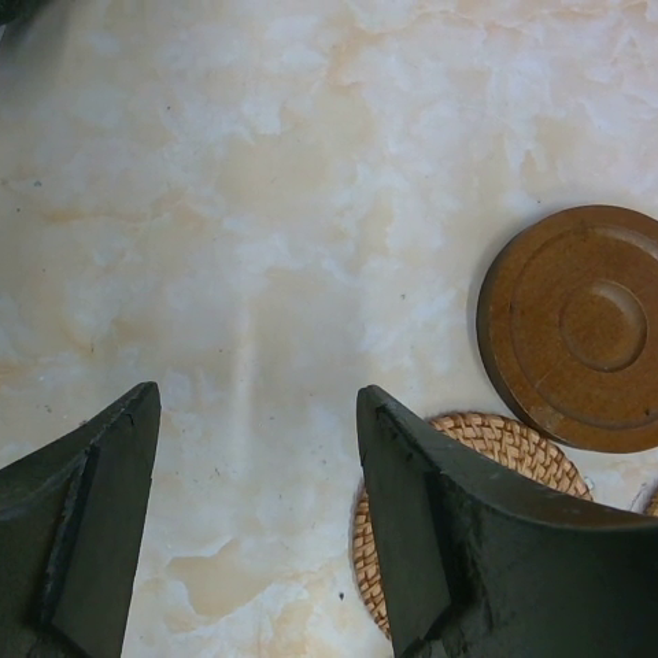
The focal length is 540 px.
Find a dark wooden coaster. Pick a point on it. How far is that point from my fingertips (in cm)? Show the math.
Where the fingertips would meet: pixel (258, 398), depth ≈ 14.9 cm
Dark wooden coaster: pixel (581, 314), depth ≈ 23.5 cm
Ahead = object depth - fingertip depth = 23.5 - 14.9 = 8.6 cm
Right of the fingertips ≈ 14.4 cm
Down from the fingertips ≈ -2.6 cm
Total distance = √(ahead² + right² + down²) = √(8.6² + 14.4² + (-2.6)²) = 17.0 cm
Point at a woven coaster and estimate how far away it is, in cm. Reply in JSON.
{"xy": [509, 442], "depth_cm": 22.9}
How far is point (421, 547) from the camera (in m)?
0.089
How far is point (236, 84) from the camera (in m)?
0.246
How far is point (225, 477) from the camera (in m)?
0.225
